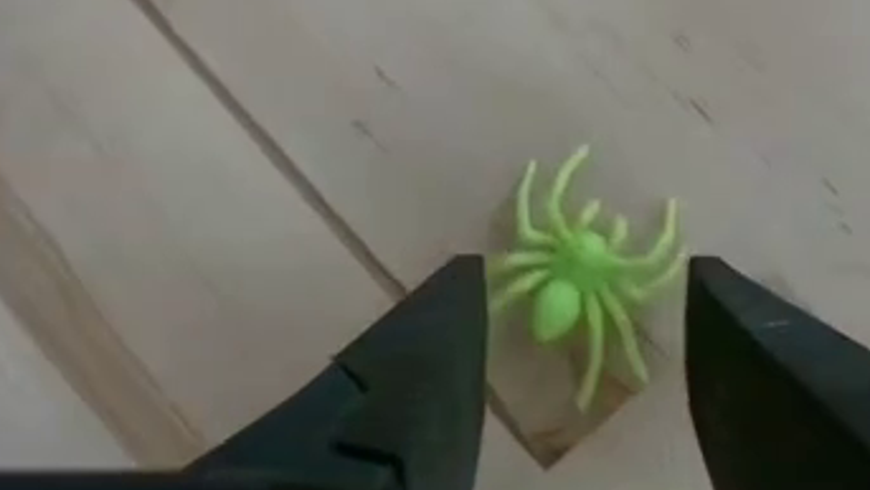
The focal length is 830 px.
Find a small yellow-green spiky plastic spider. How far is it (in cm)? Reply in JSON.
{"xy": [582, 278], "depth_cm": 11.6}
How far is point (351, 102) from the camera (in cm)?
11.9
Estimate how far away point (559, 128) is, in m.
0.118
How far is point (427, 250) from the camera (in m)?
0.118
